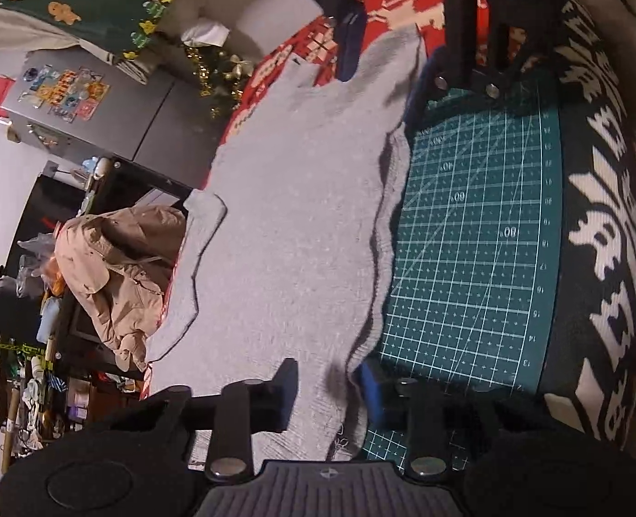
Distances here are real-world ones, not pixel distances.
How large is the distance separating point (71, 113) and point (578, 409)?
181.4cm

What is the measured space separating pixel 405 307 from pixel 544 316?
2.81 inches

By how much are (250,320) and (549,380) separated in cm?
22.2

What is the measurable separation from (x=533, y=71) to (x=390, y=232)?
5.24 inches

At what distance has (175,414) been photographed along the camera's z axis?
78mm

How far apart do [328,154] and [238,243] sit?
0.439 ft

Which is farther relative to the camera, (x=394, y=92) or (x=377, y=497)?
(x=394, y=92)

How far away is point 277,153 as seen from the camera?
0.351 metres

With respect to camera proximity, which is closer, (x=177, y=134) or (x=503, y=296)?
(x=503, y=296)

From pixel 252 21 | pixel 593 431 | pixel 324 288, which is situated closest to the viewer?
pixel 593 431

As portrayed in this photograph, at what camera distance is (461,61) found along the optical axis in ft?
0.425

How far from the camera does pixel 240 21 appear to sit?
45.03 inches

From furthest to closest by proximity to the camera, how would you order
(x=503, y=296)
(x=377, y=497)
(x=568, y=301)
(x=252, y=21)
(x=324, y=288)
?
(x=252, y=21), (x=324, y=288), (x=503, y=296), (x=568, y=301), (x=377, y=497)

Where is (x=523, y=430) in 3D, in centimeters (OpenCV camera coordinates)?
(5.3, 4.3, 6.7)

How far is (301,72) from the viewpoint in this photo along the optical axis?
1.238 feet

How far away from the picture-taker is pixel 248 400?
0.089m

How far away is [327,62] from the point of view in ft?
1.189

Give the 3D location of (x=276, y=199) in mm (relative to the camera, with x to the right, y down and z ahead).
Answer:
(-38, -54, 310)

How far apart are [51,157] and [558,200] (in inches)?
92.23

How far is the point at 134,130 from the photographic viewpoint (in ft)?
4.545

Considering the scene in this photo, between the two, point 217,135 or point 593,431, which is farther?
point 217,135

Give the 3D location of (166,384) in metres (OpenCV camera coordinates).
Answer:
(-0.198, 0.158, 0.388)

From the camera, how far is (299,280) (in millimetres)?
238
